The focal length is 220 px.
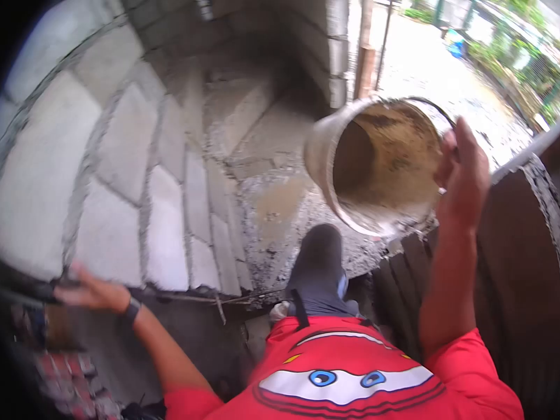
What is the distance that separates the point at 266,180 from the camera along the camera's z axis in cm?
145.1

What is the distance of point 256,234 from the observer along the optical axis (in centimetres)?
132.8

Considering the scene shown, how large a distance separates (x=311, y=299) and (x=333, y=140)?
415 mm

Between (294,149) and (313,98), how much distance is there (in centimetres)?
42.2

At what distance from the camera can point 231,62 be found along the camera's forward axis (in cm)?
121.3

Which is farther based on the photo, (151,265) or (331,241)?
(331,241)

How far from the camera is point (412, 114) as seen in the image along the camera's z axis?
1.268 feet

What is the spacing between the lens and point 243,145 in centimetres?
128.5

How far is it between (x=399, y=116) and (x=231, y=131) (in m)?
1.03

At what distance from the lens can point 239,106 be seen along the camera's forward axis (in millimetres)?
1217

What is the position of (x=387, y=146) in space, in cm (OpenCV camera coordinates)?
(34.6, -21.0, 62.1)

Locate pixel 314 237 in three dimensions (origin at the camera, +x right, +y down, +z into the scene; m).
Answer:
(0.102, 0.082, 0.641)

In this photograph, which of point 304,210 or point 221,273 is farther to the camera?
point 304,210

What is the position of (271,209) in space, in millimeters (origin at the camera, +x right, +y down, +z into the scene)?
(-54, -4, 1379)

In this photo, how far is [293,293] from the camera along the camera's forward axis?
520 mm

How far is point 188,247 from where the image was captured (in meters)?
0.69

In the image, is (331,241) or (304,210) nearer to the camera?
(331,241)

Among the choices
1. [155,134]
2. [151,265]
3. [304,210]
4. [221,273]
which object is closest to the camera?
[151,265]

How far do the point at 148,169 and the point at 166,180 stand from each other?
0.361 ft

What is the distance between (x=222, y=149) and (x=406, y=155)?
1.00 m

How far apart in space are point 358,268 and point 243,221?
770 millimetres

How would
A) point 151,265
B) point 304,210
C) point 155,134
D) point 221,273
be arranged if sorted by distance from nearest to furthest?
point 151,265 → point 155,134 → point 221,273 → point 304,210

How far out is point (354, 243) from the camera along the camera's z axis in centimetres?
140.9
